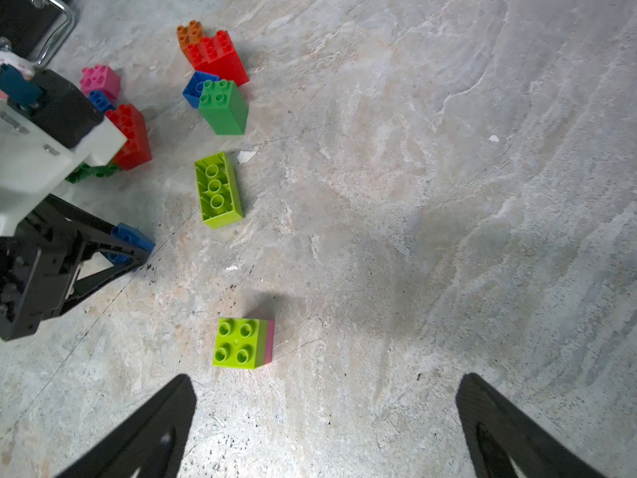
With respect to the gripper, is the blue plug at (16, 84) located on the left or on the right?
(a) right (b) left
b
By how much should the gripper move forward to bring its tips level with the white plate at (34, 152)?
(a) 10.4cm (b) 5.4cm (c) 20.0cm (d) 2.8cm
a
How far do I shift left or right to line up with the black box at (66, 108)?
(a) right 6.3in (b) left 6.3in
b
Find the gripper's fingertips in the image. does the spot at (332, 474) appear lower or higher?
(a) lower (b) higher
a
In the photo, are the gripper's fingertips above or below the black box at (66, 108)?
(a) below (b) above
a
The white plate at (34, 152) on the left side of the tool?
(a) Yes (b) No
a
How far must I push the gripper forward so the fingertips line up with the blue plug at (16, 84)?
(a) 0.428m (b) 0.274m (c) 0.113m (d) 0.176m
c
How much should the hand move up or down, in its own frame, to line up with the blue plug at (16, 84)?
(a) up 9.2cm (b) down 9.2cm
a
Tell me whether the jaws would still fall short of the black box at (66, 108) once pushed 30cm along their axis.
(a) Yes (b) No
b
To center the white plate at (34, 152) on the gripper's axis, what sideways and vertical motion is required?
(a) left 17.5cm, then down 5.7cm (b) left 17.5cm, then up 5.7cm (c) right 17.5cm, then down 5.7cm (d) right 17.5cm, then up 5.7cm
b
